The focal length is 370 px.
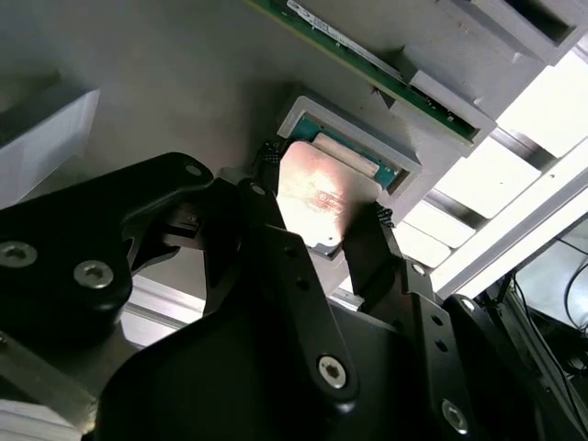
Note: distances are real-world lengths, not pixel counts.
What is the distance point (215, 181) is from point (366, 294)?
0.215ft

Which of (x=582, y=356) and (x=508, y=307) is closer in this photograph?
(x=508, y=307)

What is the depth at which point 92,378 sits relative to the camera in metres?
0.058

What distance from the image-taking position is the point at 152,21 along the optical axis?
12.7cm

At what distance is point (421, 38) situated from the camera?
5.00 inches

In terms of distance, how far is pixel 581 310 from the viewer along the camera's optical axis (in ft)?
4.176

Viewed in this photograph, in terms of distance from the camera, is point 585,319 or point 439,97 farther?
point 585,319

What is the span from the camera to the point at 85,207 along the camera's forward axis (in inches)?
3.05

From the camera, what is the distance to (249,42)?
0.130 metres

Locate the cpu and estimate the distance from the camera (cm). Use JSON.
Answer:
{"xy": [318, 197], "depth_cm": 14.6}

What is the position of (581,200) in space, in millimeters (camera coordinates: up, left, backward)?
(9, -139, -174)

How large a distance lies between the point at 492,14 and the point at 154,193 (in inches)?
4.16

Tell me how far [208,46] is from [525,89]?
0.124 metres

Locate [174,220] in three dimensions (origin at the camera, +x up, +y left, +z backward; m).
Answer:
(-0.001, 0.033, -0.103)

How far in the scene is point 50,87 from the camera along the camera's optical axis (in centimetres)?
13.2

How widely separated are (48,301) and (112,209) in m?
0.028

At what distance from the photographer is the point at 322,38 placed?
10.8cm

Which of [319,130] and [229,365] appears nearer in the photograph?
[229,365]
